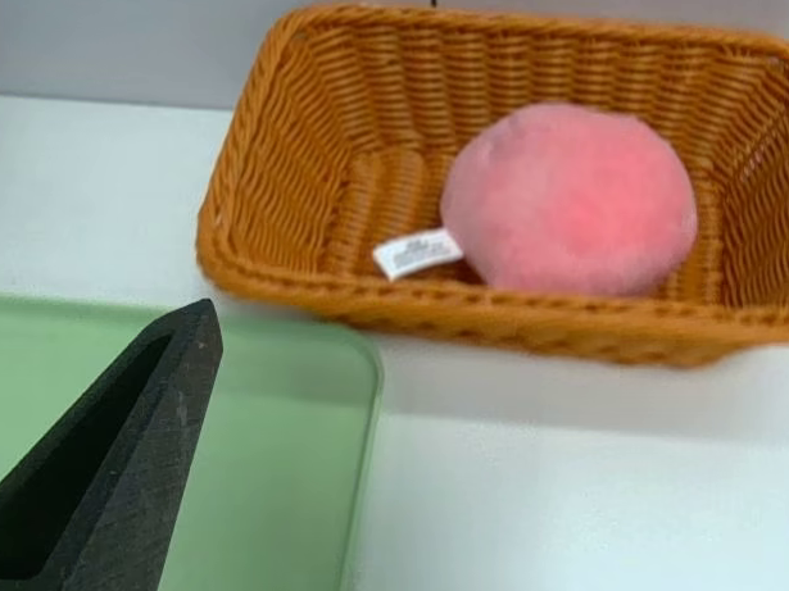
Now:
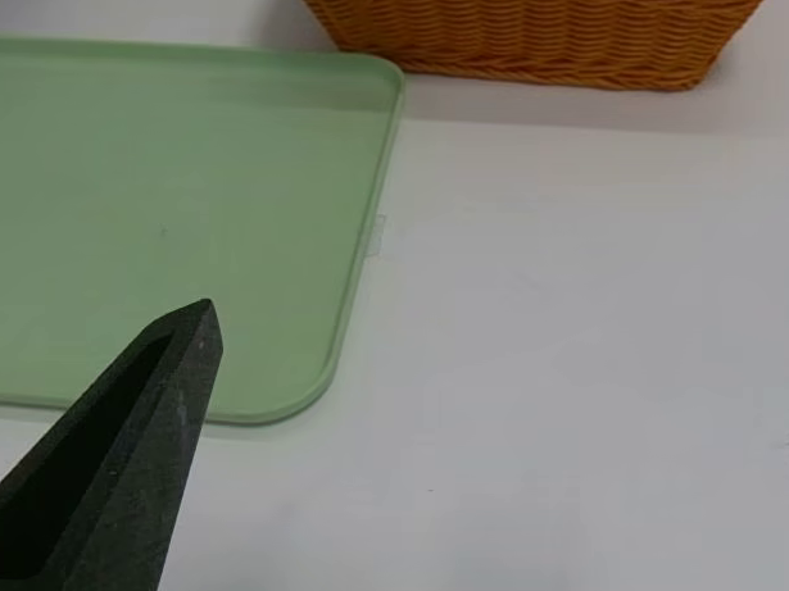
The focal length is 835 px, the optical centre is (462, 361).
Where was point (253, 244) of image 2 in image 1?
out of view
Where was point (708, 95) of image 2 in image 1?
[729, 381]
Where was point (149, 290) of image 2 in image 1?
out of view
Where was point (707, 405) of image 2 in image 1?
out of view
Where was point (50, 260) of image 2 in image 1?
out of view
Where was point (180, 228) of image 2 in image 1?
out of view
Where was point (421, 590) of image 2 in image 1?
out of view
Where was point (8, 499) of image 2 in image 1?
on the gripper
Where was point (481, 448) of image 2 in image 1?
out of view
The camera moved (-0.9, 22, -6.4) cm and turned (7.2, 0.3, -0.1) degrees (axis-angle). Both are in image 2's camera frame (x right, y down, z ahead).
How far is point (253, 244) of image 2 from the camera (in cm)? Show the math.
In image 1: out of view, so can't triangulate
Depth ≈ 41.7 cm
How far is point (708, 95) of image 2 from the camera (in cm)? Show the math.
In image 1: (729, 381)
Lens distortion: small
Without the rotation = (729, 381) rotated by (-7.2, -0.3, 0.1) degrees = (727, 487)
Shift in y = 487 - 95 = 392 px
Pixels from centre = 487 - 361 = 126 px
Depth = (focal length × move down - pixels from centre × move ahead) / shift = (835 × 22 - 126 × (-6.4)) / 392 = (18370 - (-806.4)) / 392 = 19176.4 / 392 = 48.9 cm
